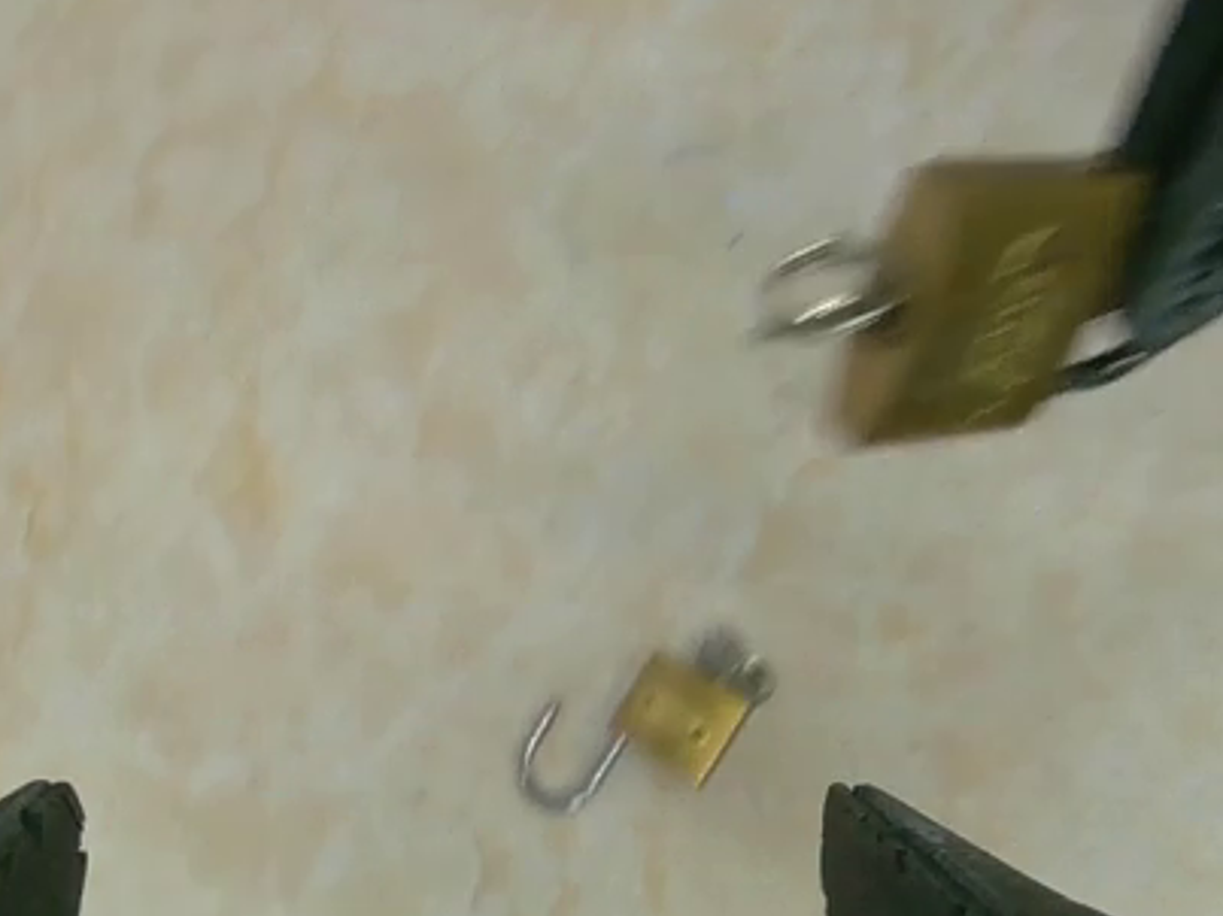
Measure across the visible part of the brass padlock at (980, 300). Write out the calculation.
Physical span ≈ 3.9 cm
Edges: (823, 300), (1115, 300)
Apparent span = 1115 − 823 = 292 px
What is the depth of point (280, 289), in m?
0.514
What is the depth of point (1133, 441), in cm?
41.4
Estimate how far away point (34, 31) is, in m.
0.579
